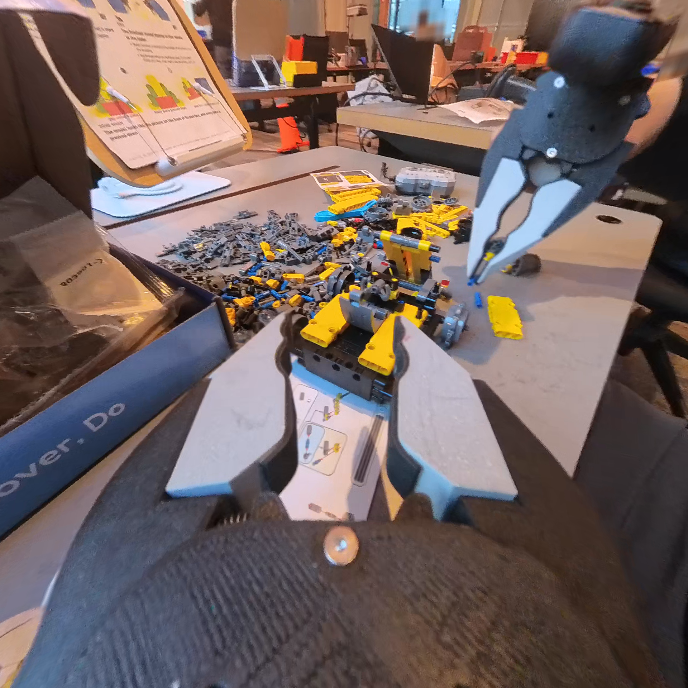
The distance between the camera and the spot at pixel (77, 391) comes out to 150 millimeters.
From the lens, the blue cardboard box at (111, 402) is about 169 millimeters away.
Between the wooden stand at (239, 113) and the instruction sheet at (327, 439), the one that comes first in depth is the instruction sheet.
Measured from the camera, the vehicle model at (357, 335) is 216 millimeters away.
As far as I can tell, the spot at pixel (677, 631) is 184 millimeters from the camera.
